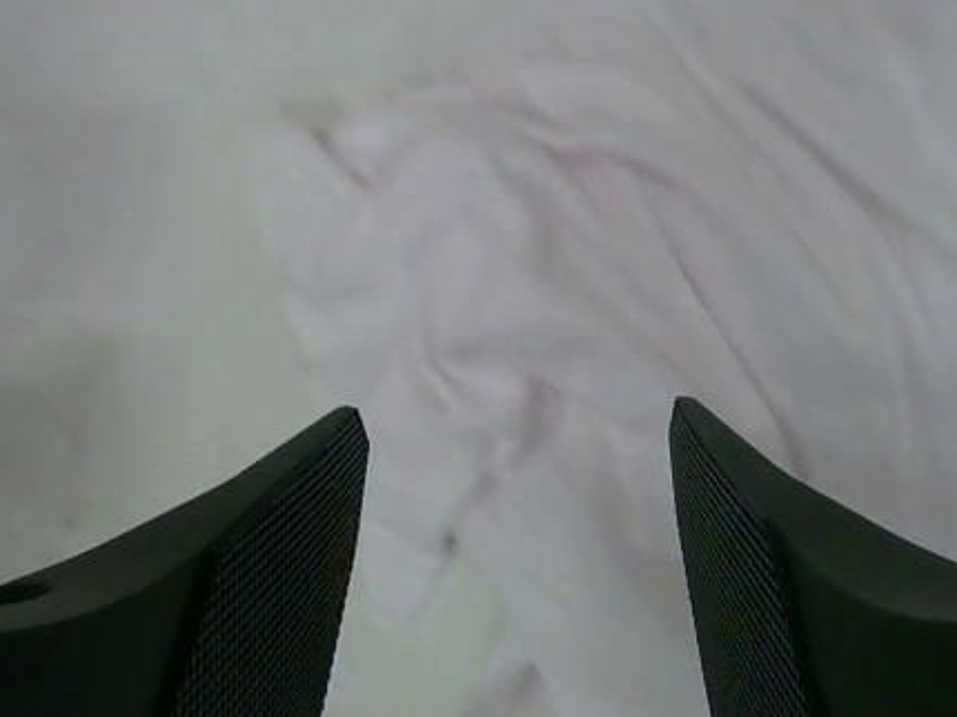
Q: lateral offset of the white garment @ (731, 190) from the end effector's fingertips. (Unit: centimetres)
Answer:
Right: 5.8 centimetres
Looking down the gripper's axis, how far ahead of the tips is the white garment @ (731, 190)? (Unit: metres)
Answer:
0.102 metres
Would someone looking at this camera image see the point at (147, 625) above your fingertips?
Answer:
No
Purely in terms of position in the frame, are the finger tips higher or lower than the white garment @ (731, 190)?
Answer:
Lower
